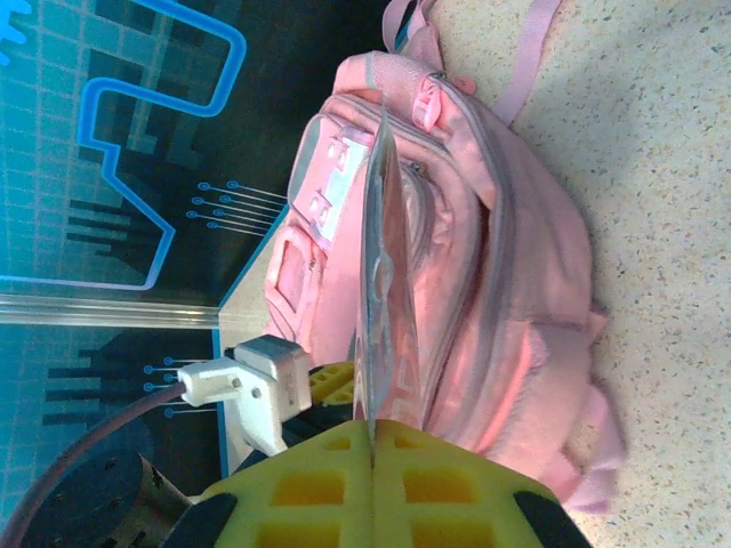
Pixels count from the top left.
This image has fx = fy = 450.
How much farther the spot at (516, 151) is than the spot at (683, 488) from the camera: 0.050 meters.
Along the camera's viewing axis, the spot at (352, 239) is 0.402 meters out.
From the viewpoint of this photo, the spot at (62, 142) is 0.570 meters away.
From the lens, the spot at (88, 332) is about 0.888 meters away.
The distance from the camera to the spot at (72, 35) is 0.462 meters.
The spot at (548, 35) is at a depth of 0.339 meters.
